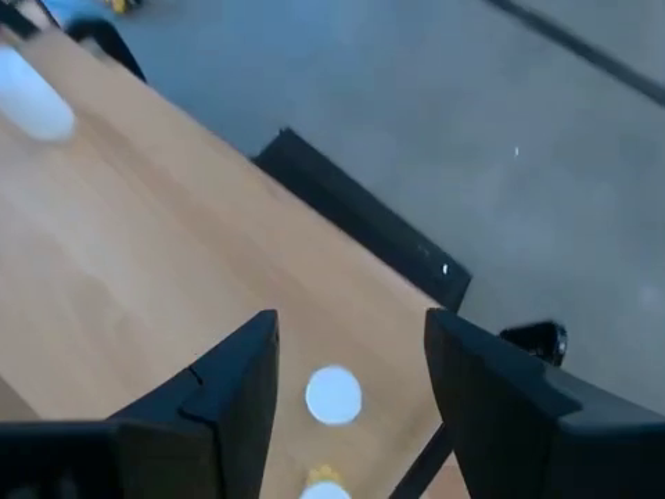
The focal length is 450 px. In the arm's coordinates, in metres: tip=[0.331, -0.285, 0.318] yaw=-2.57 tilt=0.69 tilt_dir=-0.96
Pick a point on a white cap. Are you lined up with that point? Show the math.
White cap: pixel (333, 395)
Going straight down, the gripper lands at: (341, 372)
Error right in the picture: about -0.006 m
Error up in the picture: about -0.015 m
Picture right, in the arm's axes = (cos(yaw), sin(yaw)) = (cos(-2.57), sin(-2.57)) = (-0.841, -0.541)
Picture up, in the arm's axes = (-sin(yaw), cos(yaw)) = (0.541, -0.841)
Move = error right * picture right + error up * picture up = -0.006 * (-0.841, -0.541) + (-0.015) * (0.541, -0.841) = (-0.003, 0.016) m
New position = tip + move = (0.331, -0.285) + (-0.003, 0.016) = (0.328, -0.269) m
Length of the move = sqrt((-0.003)^2 + 0.016^2) = 0.016 m
Lined up (within 0.02 m)? 0.016 < 0.02, so yes
